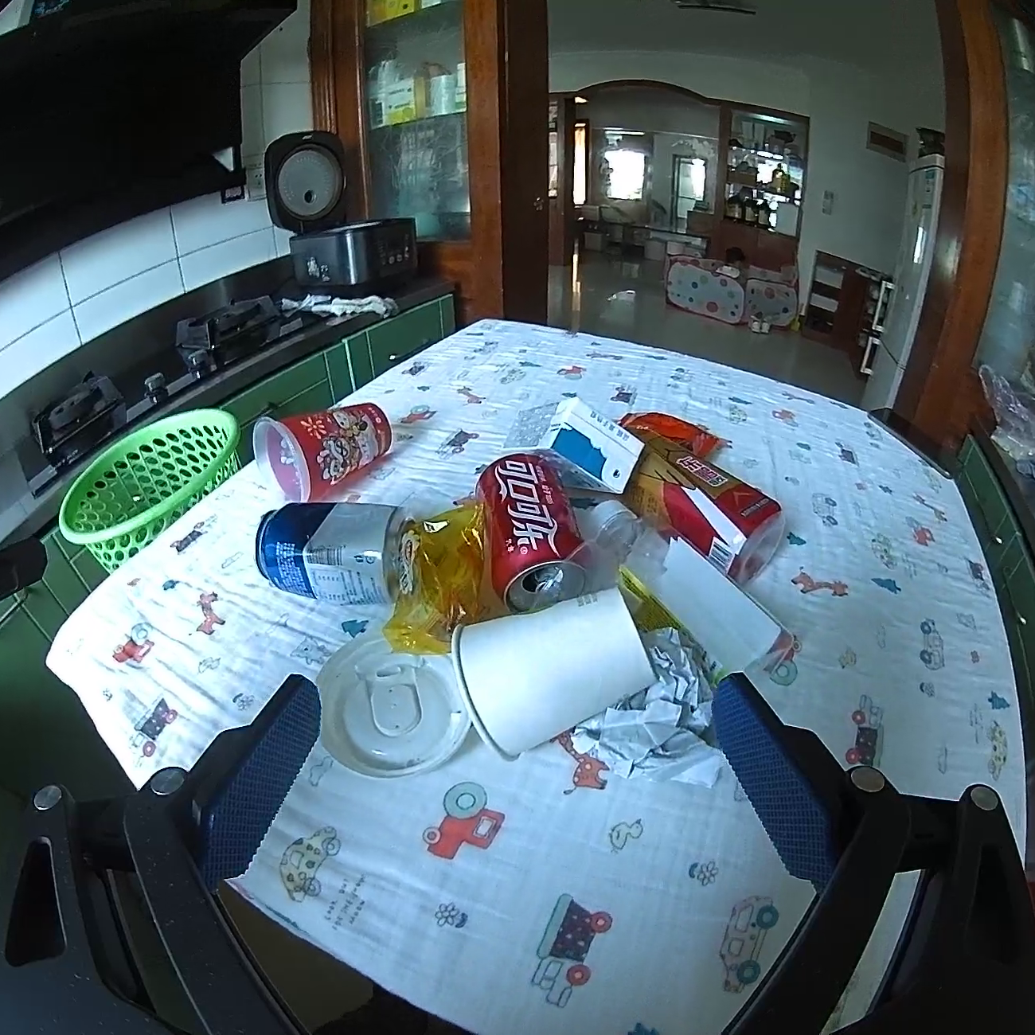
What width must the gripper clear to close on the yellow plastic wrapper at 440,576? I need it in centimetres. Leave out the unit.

4.8

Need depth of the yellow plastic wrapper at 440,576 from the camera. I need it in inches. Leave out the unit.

11.0

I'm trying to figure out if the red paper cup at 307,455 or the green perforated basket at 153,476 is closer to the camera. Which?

red paper cup

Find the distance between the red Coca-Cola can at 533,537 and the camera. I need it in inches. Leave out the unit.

11.2

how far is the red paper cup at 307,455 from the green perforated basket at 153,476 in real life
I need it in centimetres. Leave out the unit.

41.3

